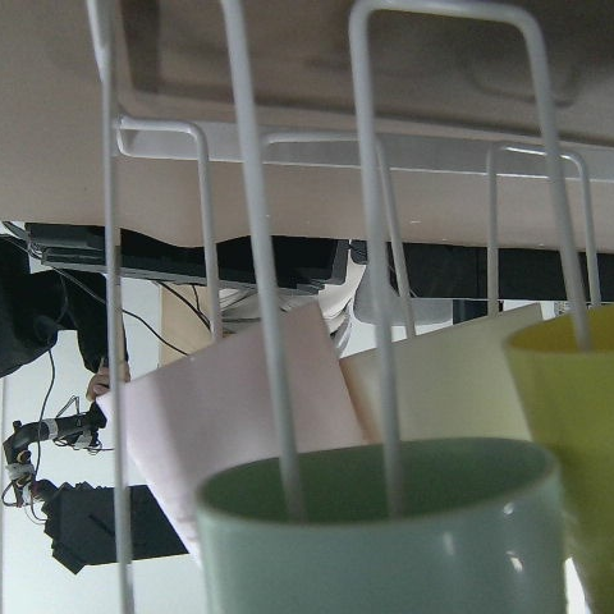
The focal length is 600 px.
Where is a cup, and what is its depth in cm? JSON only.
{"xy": [475, 544], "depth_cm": 10.0}
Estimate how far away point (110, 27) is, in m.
0.158
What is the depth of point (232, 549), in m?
0.109
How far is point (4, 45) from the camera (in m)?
0.175
